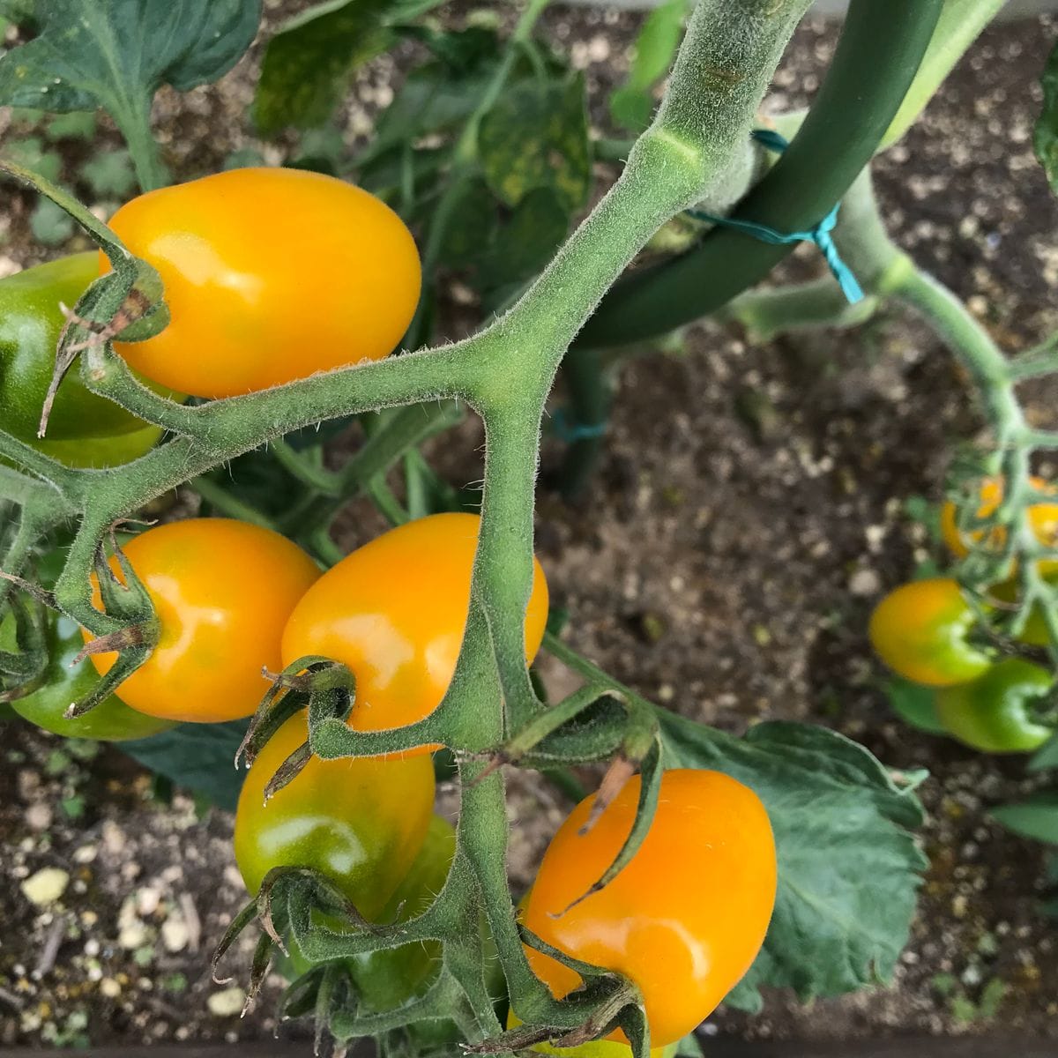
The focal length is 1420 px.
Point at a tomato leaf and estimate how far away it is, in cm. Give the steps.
Location: (819, 853)
Edges: (771, 724), (868, 982)
Apparent span = √((868 - 771)² + (982 - 724)²) = 276 px
Real span ≈ 4.5 cm
Distance = focal length × real span / apparent span = 1420 × 4.5 / 276 = 23.2 cm
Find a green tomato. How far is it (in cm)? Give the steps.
Location: (401, 906)
Edges: (356, 994), (454, 830)
Apparent span = √((454 - 356)² + (994 - 830)²) = 191 px
Real span ≈ 2.6 cm
Distance = focal length × real span / apparent span = 1420 × 2.6 / 191 = 19.3 cm
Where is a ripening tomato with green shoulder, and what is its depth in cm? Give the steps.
Location: (268, 279)
Edges: (102, 270), (420, 270)
Apparent span = 420 - 102 = 318 px
Real span ≈ 3.9 cm
Distance = focal length × real span / apparent span = 1420 × 3.9 / 318 = 17.4 cm
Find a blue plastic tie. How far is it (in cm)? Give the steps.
Location: (794, 237)
Edges: (755, 137), (862, 294)
Apparent span = √((862 - 755)² + (294 - 137)²) = 190 px
Real span ≈ 2.7 cm
Distance = focal length × real span / apparent span = 1420 × 2.7 / 190 = 20.2 cm
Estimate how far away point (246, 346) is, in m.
0.173
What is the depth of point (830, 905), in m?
0.229
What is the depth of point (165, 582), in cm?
18.2
